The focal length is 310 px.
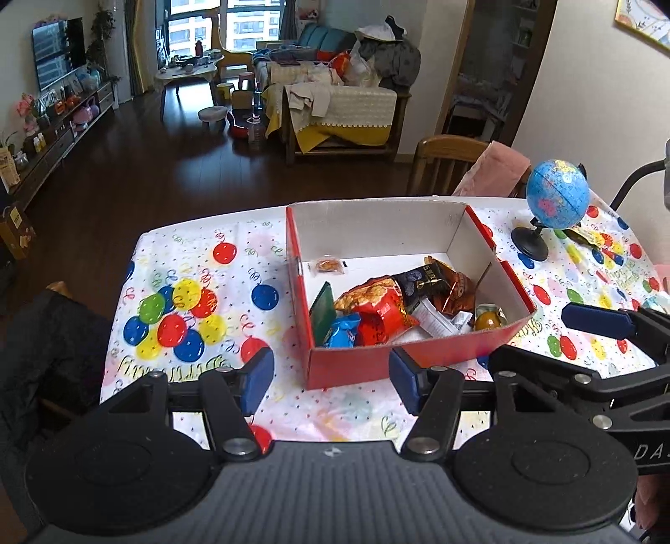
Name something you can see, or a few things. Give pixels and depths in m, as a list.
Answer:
- red box (359, 366): 0.307 m
- white tablecloth (196, 268): 0.447 m
- blue globe (557, 200): 0.437 m

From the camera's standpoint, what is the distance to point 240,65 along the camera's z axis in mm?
3542

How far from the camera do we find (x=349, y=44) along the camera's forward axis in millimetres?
2150

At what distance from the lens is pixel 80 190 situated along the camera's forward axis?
174.7cm

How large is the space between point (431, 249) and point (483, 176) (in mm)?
590

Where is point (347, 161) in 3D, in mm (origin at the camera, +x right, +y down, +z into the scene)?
(114, -838, 2143)

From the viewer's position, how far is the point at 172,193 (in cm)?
178.4

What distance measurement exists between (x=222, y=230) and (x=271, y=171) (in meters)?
1.646

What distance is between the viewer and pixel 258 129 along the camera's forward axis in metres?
2.077

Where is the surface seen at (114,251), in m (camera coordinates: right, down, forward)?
(-1.179, -0.146, 1.411)

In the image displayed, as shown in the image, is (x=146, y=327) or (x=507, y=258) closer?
(x=146, y=327)

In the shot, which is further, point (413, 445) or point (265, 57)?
point (265, 57)

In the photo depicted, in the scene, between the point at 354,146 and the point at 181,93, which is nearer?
the point at 354,146

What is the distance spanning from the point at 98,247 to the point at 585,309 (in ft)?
6.437

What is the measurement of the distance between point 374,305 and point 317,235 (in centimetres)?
14.2

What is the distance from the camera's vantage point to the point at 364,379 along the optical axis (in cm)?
34.7

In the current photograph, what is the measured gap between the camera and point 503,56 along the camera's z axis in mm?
2414

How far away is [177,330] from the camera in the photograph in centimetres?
37.3
